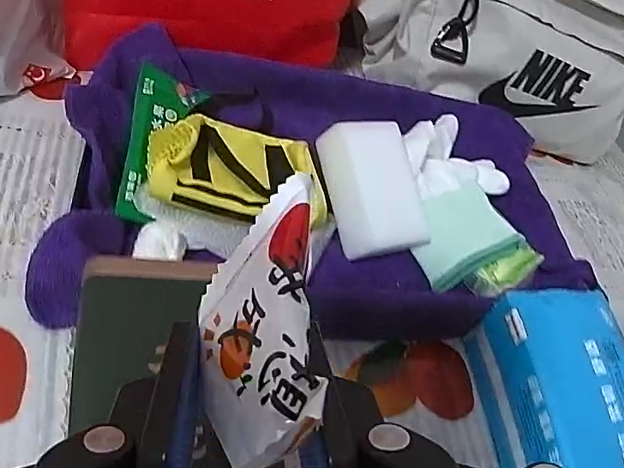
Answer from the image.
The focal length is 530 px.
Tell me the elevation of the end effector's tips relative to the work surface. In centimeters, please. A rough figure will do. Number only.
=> 13
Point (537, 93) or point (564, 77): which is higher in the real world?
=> point (564, 77)
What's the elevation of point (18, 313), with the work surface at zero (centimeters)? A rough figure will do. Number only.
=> 0
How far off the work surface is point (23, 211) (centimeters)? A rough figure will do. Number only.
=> 0
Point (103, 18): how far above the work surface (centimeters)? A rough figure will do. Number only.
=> 5
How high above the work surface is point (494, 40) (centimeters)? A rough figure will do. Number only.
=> 10
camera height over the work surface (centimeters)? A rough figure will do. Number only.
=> 25
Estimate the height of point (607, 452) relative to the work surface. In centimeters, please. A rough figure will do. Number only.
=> 6
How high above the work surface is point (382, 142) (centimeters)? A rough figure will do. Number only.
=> 6
